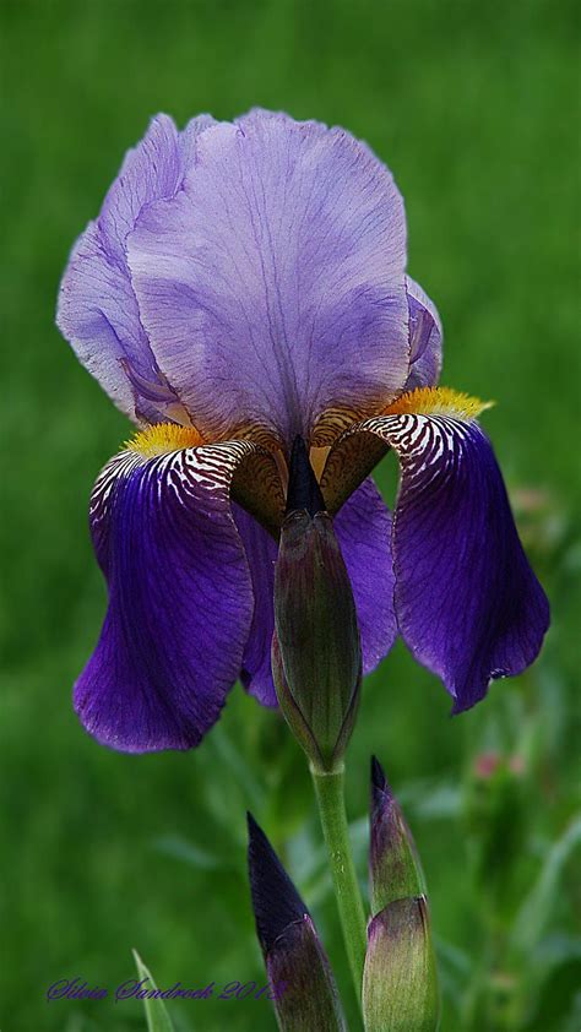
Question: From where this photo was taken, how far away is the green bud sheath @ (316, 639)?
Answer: Roughly 44.1 centimetres from the viewpoint.

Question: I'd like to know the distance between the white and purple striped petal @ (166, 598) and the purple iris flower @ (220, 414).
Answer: Close to 4.4 centimetres.

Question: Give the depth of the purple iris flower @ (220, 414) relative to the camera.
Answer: It's 46.0 centimetres away.

